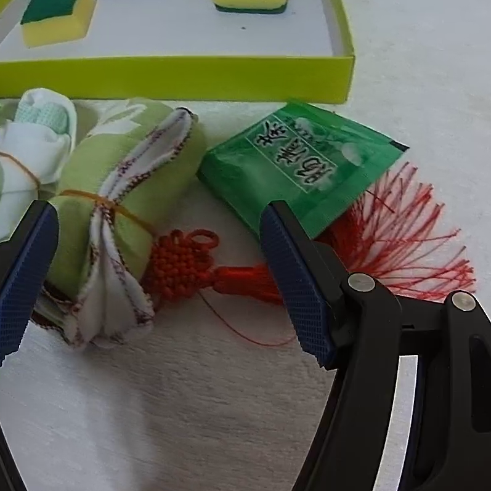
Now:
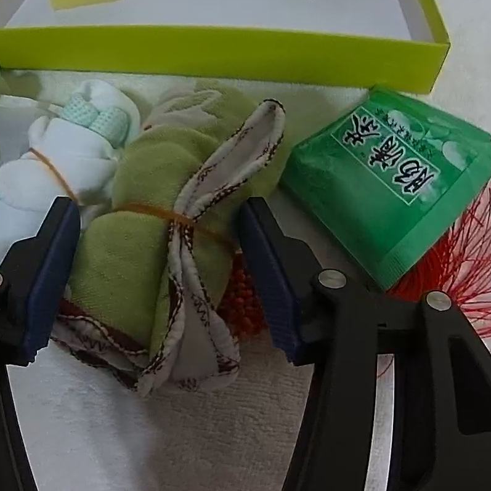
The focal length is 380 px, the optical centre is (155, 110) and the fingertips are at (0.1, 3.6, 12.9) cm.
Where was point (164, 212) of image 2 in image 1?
[91, 196]
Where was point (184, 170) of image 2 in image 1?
[109, 164]
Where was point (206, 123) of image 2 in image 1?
[130, 129]
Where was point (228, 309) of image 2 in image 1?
[153, 280]
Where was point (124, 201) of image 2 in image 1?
[64, 188]
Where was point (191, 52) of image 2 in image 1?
[138, 79]
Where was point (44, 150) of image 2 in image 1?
[7, 151]
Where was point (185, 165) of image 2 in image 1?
[110, 160]
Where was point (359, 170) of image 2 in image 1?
[267, 165]
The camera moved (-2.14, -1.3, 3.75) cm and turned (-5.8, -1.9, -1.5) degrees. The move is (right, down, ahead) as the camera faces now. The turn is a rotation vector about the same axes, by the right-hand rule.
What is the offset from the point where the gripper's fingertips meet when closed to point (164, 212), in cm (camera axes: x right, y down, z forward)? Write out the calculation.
Same point in image 1: (91, 196)
Lens distortion: small
With the camera's turn undone = (91, 196) rotated by (5.8, 1.9, 1.5) degrees = (103, 155)
Parallax in x = 103 - 164 = -61 px
Pixels from centre = 103 - 155 = -52 px
Depth = (focal length * move right - pixels from centre * move ahead) / parallax = (380 * (-2.14) - (-52) * 3.75) / (-61) = (-813.2 - (-195)) / (-61) = -618.2 / (-61) = 10.1 cm
Right of the camera = (x - centre x) * depth / focal length = (164 - 155) * 10.1 / 380 = 0.2 cm
Down from the camera = (y - centre y) * depth / focal length = (212 - 110) * 10.1 / 380 = 2.7 cm
Offset = (right, down, depth) - fingertips = (0.2, 2.7, 10.1) - (0.1, 3.6, 12.9) = (0.1, -0.9, -2.8) cm
Between the fingers? maybe
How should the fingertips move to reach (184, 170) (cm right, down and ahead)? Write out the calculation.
Same point in image 1: (109, 164)
Lens distortion: small
With the camera's turn undone = (109, 164) rotated by (5.8, 1.9, 1.5) degrees = (121, 124)
Parallax in x = 121 - 184 = -63 px
Pixels from centre = 121 - 155 = -34 px
Depth = (focal length * move right - pixels from centre * move ahead) / parallax = (380 * (-2.14) - (-34) * 3.75) / (-63) = (-813.2 - (-127.5)) / (-63) = -685.7 / (-63) = 10.9 cm
Right of the camera = (x - centre x) * depth / focal length = (184 - 155) * 10.9 / 380 = 0.8 cm
Down from the camera = (y - centre y) * depth / focal length = (170 - 110) * 10.9 / 380 = 1.7 cm
Offset = (right, down, depth) - fingertips = (0.8, 1.7, 10.9) - (0.1, 3.6, 12.9) = (0.7, -1.9, -2.0) cm
Between the fingers? no
